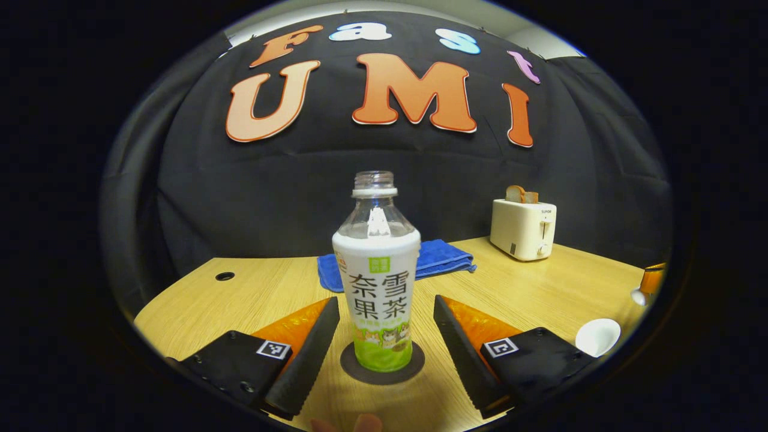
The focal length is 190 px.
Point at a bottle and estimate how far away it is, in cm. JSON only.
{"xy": [377, 239], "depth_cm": 10.6}
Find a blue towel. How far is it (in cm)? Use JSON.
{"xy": [444, 258], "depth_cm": 41.7}
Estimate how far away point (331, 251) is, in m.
0.54
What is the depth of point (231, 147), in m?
0.40
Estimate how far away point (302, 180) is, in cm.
47.5
